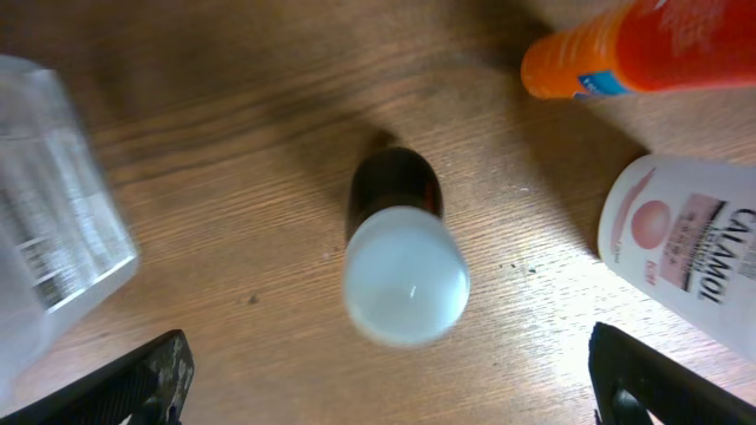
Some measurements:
If the true camera distance of the white cap at 405,287 were mistakenly recorded as the distance of the white bottle at 678,216, would the recorded value for the white bottle at 678,216 be too low or too high? Too low.
If this photo were flipped vertically, top to bottom, would the white cap at 405,287 be on the right or left side of the white bottle at 678,216? Left.
If the white bottle at 678,216 were moved to the other side of the white cap at 405,287, which way would it travel in the picture, left or right? Left.
